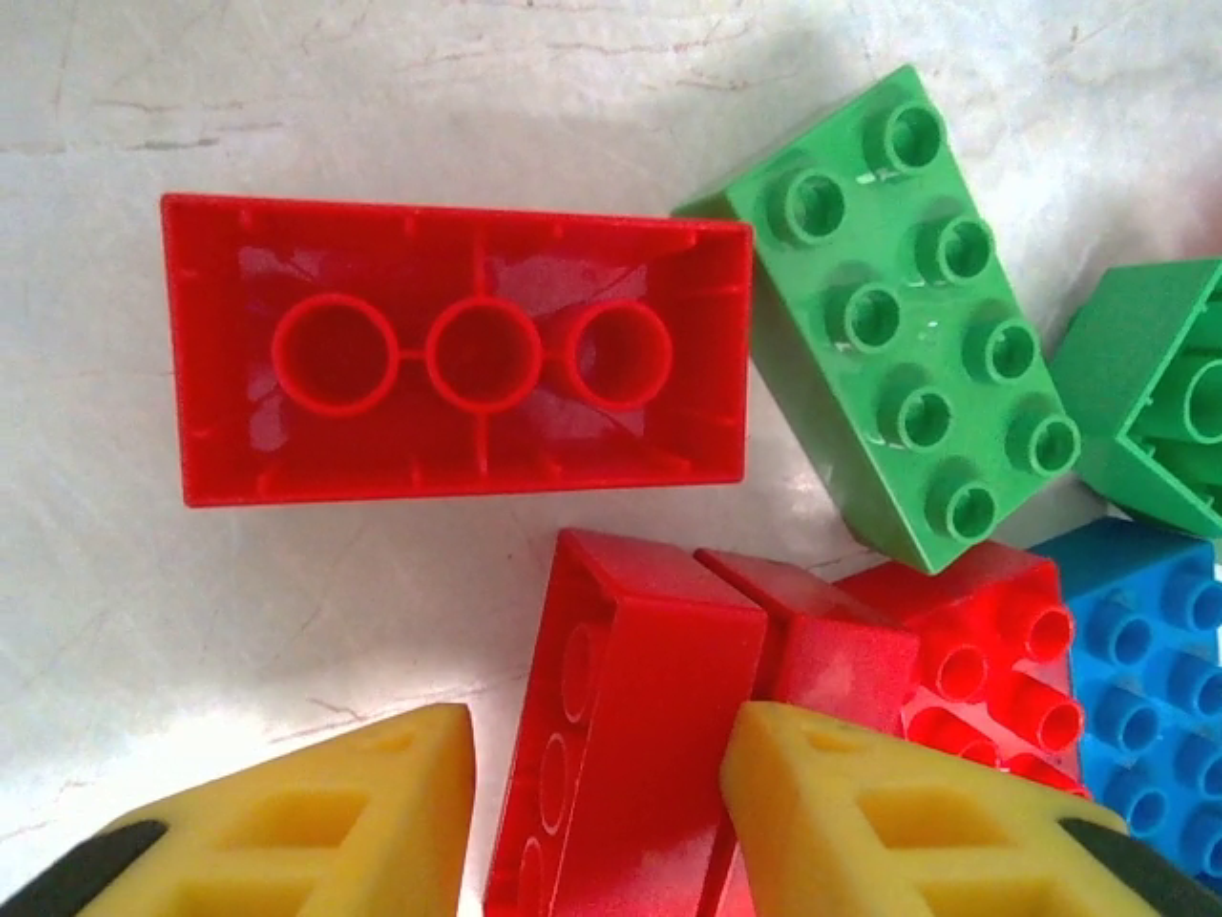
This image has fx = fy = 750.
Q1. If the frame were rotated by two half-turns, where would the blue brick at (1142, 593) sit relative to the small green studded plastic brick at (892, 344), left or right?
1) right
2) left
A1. 1

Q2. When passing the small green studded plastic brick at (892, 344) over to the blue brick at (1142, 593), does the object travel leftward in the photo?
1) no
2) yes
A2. 1

